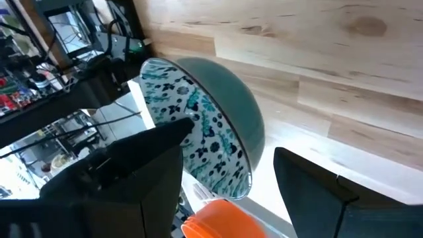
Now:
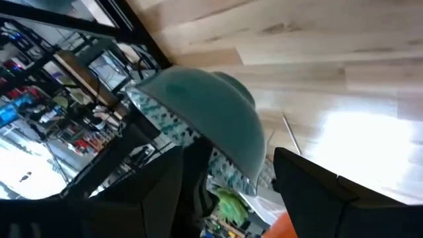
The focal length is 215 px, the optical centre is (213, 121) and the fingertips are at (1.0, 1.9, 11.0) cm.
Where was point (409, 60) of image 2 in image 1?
[347, 87]
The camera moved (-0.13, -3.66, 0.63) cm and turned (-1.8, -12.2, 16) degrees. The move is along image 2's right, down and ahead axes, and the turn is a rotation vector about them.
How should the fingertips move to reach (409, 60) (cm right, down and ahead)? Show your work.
Same point in image 1: (347, 87)
Lens distortion: small
With the camera's turn undone = (347, 87) rotated by (1.8, 12.2, -16) degrees = (403, 24)
Shift in y = 24 - 60 = -36 px
Pixels from centre = 24 - 121 = -97 px
Depth = (focal length * move down - pixels from centre * move ahead) / shift = (215 * (-3.66) - (-97) * 0.63) / (-36) = (-786.9 - (-61.11)) / (-36) = -725.79 / (-36) = 20.2 cm
Right of the camera: about 18.7 cm
Down from the camera: about -5.8 cm
From the fingertips = (right, down, depth) - fingertips = (18.7, -5.8, 20.2) - (1.0, 1.9, 11.0) = (17.7, -7.7, 9.2) cm
Would the fingertips close on that exact spot? no
